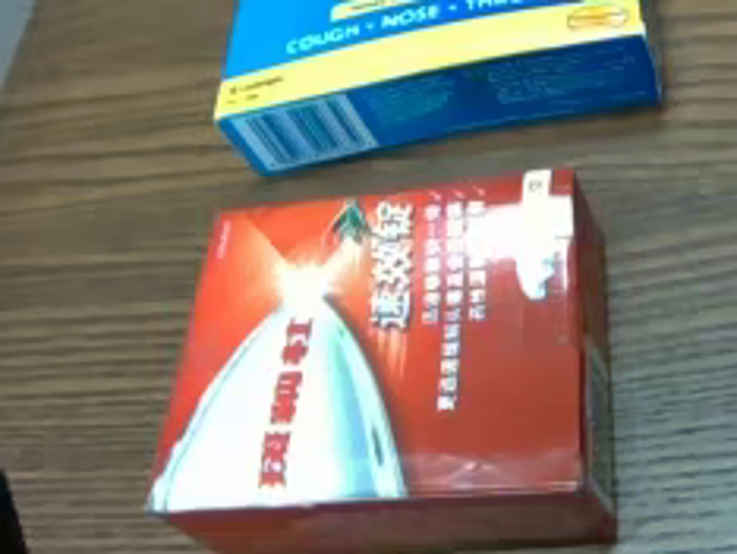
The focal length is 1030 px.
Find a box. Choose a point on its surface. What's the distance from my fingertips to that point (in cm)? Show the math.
Where the fingertips would meet: at (486, 528), depth: about 9.5 cm
Box: at (388, 407), depth: about 19.7 cm
Forward = object depth - fingertip depth = 19.7 - 9.5 = 10.2 cm
Right of the fingertips: about -1.9 cm
Down from the fingertips: about 1.4 cm
Distance = sqrt(forward^2 + right^2 + down^2) = sqrt(10.2^2 + (-1.9)^2 + 1.4^2) = 10.5 cm
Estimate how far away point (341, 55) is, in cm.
25.8
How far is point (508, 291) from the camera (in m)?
0.205
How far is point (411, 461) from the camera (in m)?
0.189
